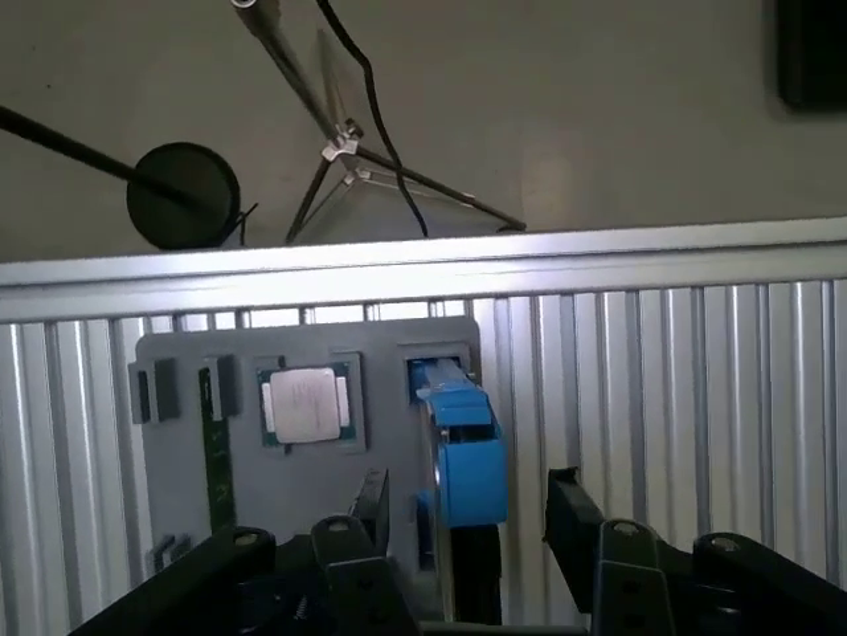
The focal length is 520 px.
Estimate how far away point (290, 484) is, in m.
0.31
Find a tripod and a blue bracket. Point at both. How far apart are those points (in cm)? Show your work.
Tripod: at (342, 146), depth ≈ 78.1 cm
Blue bracket: at (471, 451), depth ≈ 15.8 cm
Difference across the image ≈ 33.4 cm
Depth difference = 78.1 - 15.8 = 62.3 cm
Total distance = √(difference across the image² + depth difference²) = √(33.4² + 62.3²) = 70.7 cm
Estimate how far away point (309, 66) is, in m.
1.12
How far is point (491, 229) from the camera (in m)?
1.13
